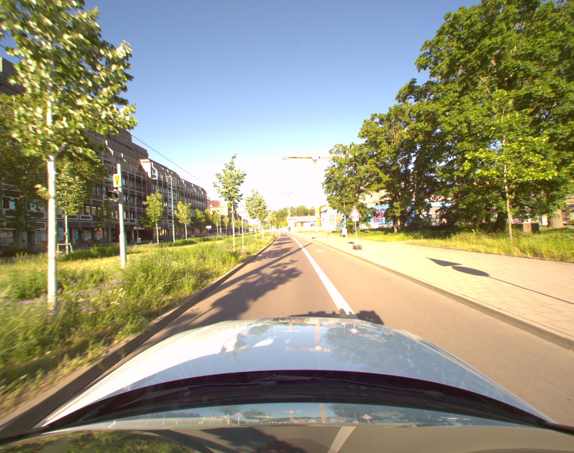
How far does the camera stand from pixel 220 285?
653 cm

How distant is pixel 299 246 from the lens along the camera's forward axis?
21742 millimetres

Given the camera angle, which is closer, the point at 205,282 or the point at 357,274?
the point at 205,282

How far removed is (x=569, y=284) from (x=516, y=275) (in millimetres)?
1011

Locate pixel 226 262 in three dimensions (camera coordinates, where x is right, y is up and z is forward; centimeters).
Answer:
(-259, -153, 989)

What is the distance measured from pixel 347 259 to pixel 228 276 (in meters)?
6.54

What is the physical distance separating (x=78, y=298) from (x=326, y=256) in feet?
36.0

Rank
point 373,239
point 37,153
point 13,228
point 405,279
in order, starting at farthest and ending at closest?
point 13,228
point 373,239
point 405,279
point 37,153

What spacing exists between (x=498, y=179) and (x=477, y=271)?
9133mm

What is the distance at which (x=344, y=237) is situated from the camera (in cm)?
3145

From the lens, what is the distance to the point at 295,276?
7562 millimetres

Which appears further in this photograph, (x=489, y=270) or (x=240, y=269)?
(x=240, y=269)

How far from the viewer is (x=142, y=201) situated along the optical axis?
60893mm

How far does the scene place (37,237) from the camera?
33.5 m

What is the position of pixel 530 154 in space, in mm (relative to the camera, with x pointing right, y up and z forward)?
(11146, 3275, 10560)

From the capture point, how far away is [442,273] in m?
6.82

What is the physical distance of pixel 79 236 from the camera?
40.1m

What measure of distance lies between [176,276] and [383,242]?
18.3m

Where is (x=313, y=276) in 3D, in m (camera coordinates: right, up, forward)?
(0.84, -1.59, 7.43)

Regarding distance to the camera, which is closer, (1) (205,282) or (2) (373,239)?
(1) (205,282)

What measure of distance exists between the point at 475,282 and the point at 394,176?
2452 cm

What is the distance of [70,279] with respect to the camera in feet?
17.1

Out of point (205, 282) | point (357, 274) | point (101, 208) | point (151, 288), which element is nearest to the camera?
point (151, 288)
